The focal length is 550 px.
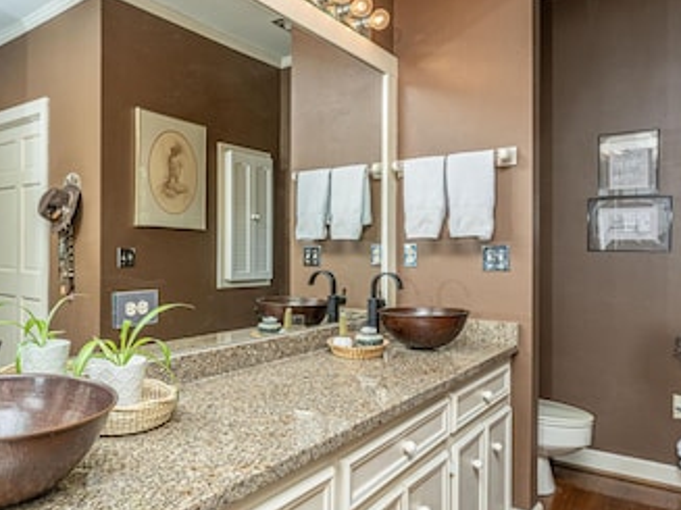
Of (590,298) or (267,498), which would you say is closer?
(267,498)

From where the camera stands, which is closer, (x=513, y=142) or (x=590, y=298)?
(x=513, y=142)

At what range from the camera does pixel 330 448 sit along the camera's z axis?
1.13m

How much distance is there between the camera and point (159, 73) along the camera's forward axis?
1.55 m

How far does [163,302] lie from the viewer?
1544mm

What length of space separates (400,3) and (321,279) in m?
1.42

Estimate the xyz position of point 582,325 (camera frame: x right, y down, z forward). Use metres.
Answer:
(1.27, 0.39, 3.26)

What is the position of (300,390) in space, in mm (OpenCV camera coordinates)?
(-122, 377, 1526)

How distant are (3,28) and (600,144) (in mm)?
2956

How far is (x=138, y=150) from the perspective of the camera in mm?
1475

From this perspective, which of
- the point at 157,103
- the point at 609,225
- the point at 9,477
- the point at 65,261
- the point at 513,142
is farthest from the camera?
the point at 609,225

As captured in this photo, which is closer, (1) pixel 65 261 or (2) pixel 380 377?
(1) pixel 65 261

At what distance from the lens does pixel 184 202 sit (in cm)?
163

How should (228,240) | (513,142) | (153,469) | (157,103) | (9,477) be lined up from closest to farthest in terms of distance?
(9,477)
(153,469)
(157,103)
(228,240)
(513,142)

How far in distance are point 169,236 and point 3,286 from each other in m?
0.52

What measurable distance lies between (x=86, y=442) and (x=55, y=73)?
3.05ft

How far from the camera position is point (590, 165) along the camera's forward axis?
127 inches

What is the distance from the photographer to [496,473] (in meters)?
2.20

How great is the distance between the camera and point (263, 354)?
186 centimetres

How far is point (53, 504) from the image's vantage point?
0.75 metres

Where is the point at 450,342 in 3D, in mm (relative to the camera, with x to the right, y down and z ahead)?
(405, 342, 2240)

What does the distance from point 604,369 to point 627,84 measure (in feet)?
4.93

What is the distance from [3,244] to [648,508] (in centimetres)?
295
